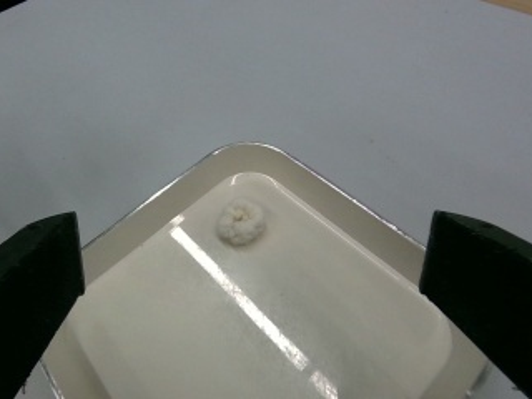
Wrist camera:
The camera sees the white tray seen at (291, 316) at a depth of 16 centimetres.
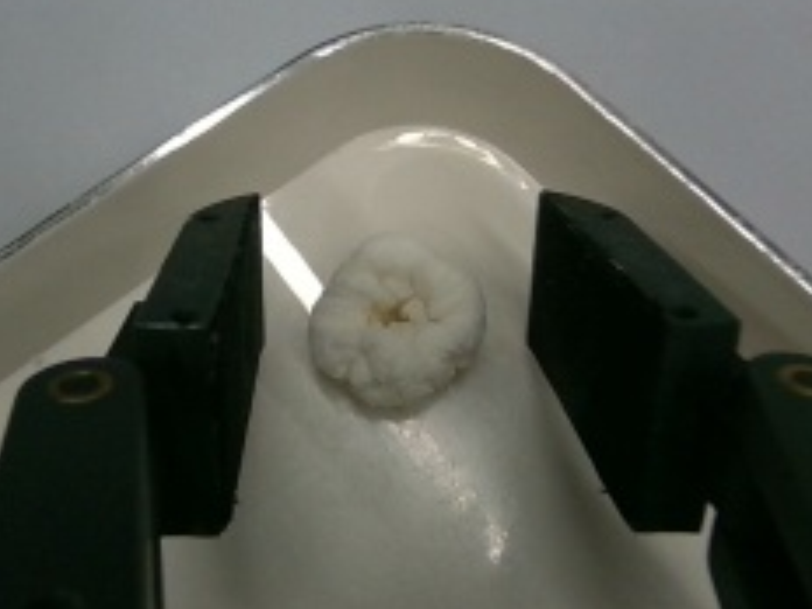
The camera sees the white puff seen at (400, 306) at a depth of 10 centimetres.
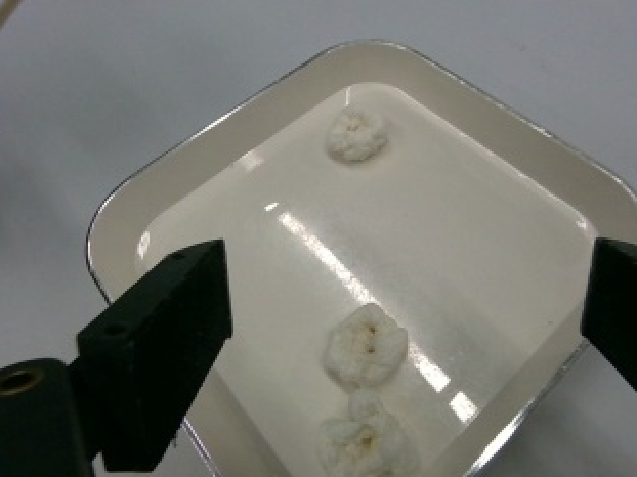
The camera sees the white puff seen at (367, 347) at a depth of 13 centimetres.
